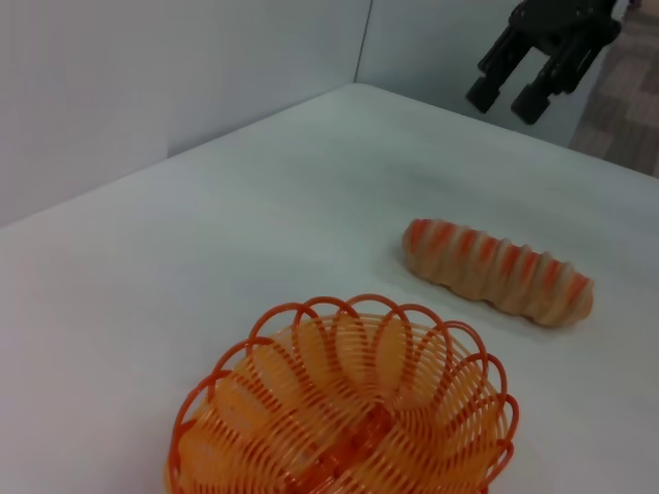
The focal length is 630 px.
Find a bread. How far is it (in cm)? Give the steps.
Position in the image: (527, 283)
Edge pixels: (403, 239), (591, 305)
Apparent span = sqrt((591 - 403)^2 + (305 - 239)^2) = 199 px
True span: about 13.6 cm
Depth = focal length * true span / apparent span = 630 * 13.6 / 199 = 43.1 cm
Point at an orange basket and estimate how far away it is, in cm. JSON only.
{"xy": [346, 401], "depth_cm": 32.9}
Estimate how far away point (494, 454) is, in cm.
28.2
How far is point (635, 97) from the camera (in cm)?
323.6
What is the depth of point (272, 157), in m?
0.606
